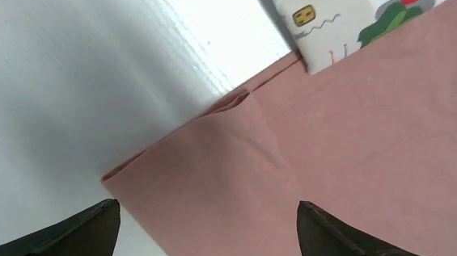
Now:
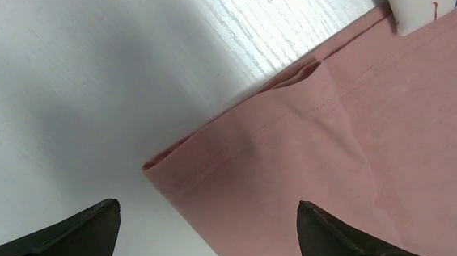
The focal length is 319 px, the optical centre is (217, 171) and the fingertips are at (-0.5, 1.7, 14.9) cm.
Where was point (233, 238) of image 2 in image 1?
[183, 243]
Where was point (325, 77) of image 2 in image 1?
[254, 104]
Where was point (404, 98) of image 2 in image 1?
[319, 122]
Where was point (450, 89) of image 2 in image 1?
[354, 116]
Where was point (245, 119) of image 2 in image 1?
[191, 137]
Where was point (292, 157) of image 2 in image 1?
[231, 170]
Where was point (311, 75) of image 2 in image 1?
[242, 103]
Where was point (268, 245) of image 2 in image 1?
[214, 248]
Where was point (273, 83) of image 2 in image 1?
[214, 108]
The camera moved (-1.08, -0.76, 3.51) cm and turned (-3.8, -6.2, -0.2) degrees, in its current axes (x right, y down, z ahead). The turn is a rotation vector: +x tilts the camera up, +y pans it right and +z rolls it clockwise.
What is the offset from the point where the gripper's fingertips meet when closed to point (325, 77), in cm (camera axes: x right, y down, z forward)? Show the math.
Match in image 1: (254, 104)
Lens distortion: small
With the camera's turn undone = (254, 104) rotated by (3.8, 6.2, 0.2) degrees = (291, 80)
Shift in x = 291 - 325 = -34 px
Pixels from centre = 291 - 217 = 74 px
Depth = (focal length × move right - pixels from centre × move ahead) / shift = (319 × (-1.08) - 74 × 3.51) / (-34) = (-344.52 - 259.74) / (-34) = -604.26 / (-34) = 17.8 cm
Right of the camera = (x - centre x) × depth / focal length = (325 - 217) × 17.8 / 319 = 6.0 cm
Down from the camera = (y - centre y) × depth / focal length = (77 - 171) × 17.8 / 319 = -5.2 cm
From the fingertips = (right, down, depth) - fingertips = (6.0, -5.2, 17.8) - (-0.5, 1.7, 14.9) = (6.5, -6.9, 2.9) cm
Would closing now pinch that exact spot? no
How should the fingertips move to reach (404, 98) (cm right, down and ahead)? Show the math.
Match in image 1: (319, 122)
Lens distortion: small
With the camera's turn undone = (319, 122) rotated by (3.8, 6.2, 0.2) degrees = (360, 98)
Shift in x = 360 - 404 = -44 px
Pixels from centre = 360 - 217 = 143 px
Depth = (focal length × move right - pixels from centre × move ahead) / shift = (319 × (-1.08) - 143 × 3.51) / (-44) = (-344.52 - 501.93) / (-44) = -846.45 / (-44) = 19.2 cm
Right of the camera ≈ 11.4 cm
Down from the camera ≈ -4.5 cm
From the fingertips = (right, down, depth) - fingertips = (11.4, -4.5, 19.2) - (-0.5, 1.7, 14.9) = (11.9, -6.2, 4.3) cm
Would closing now pinch that exact spot? no
